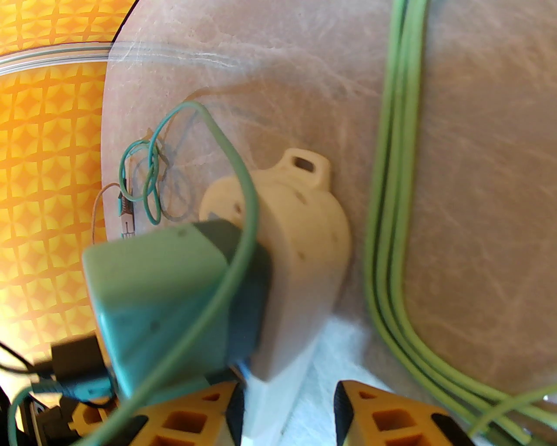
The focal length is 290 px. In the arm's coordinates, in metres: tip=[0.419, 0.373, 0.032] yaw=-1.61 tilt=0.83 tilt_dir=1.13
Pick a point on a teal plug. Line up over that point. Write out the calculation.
Teal plug: pixel (149, 284)
Where the gripper would land: (333, 352)
Gap right in the picture ~ -0.012 m
Gap up in the picture ~ 0.042 m
Picture right, in the arm's axes = (cos(yaw), sin(yaw)) = (cos(-1.61), sin(-1.61)) = (-0.039, -0.999)
Picture up, in the arm's axes = (-sin(yaw), cos(yaw)) = (0.999, -0.039)
Move = gap right * picture right + gap up * picture up = -0.012 * (-0.039, -0.999) + 0.042 * (0.999, -0.039) = (0.042, 0.010) m
New position = tip + move = (0.419, 0.373) + (0.042, 0.010) = (0.461, 0.383) m
Length of the move = sqrt(0.042**2 + 0.010**2) = 0.043 m
Lined up before moving (within 0.02 m)? 0.043 >= 0.02, so no
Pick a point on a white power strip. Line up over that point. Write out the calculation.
White power strip: pixel (304, 231)
Where the gripper would land: (333, 352)
Gap right in the picture ~ 0.003 m
Gap up in the picture ~ 0.051 m
Picture right, in the arm's axes = (cos(yaw), sin(yaw)) = (cos(-1.61), sin(-1.61)) = (-0.039, -0.999)
Picture up, in the arm's axes = (-sin(yaw), cos(yaw)) = (0.999, -0.039)
Move = gap right * picture right + gap up * picture up = 0.003 * (-0.039, -0.999) + 0.051 * (0.999, -0.039) = (0.051, -0.005) m
New position = tip + move = (0.419, 0.373) + (0.051, -0.005) = (0.470, 0.368) m
Length of the move = sqrt(0.051**2 + (-0.005)**2) = 0.051 m
Lined up before moving (within 0.02 m)? 0.051 >= 0.02, so no
